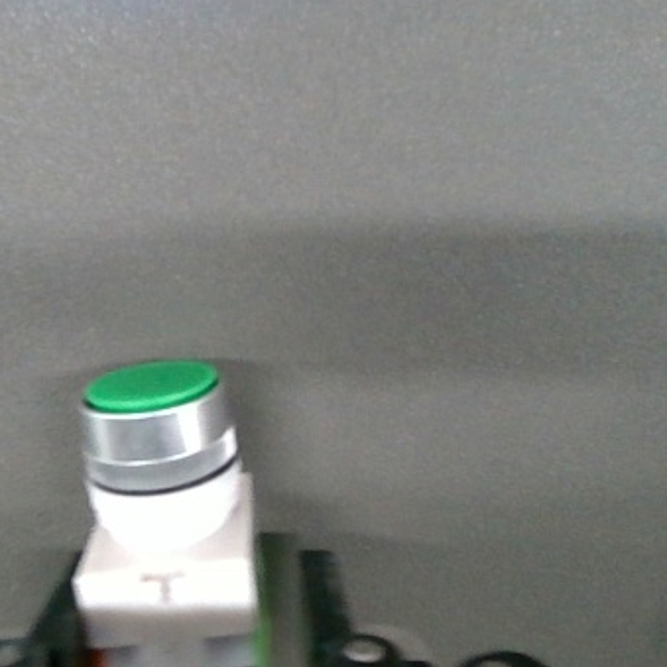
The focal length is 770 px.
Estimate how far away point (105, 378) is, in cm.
14.7
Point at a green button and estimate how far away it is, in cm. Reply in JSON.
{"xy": [144, 388], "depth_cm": 13.9}
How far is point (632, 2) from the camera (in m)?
0.14
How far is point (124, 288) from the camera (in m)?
0.15
